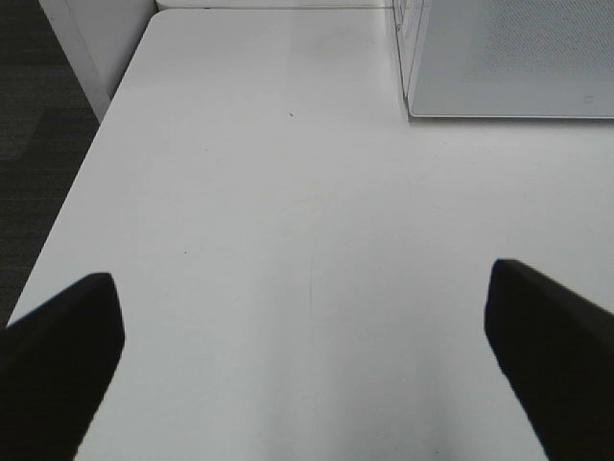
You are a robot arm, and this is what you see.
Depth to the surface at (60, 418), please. 95 mm
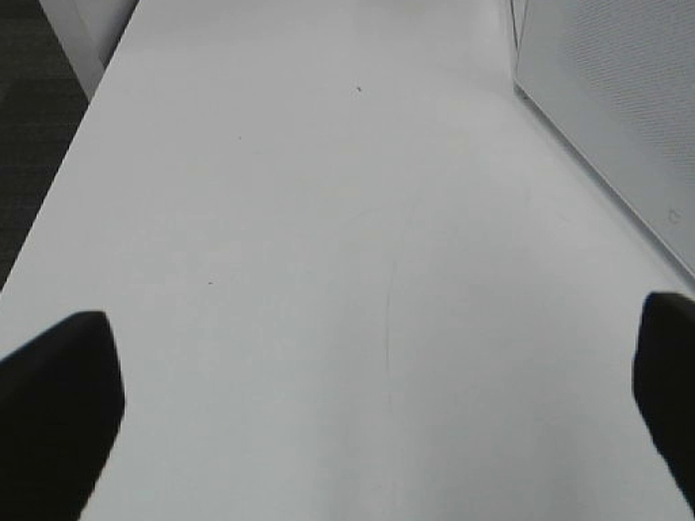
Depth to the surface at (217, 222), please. 470 mm
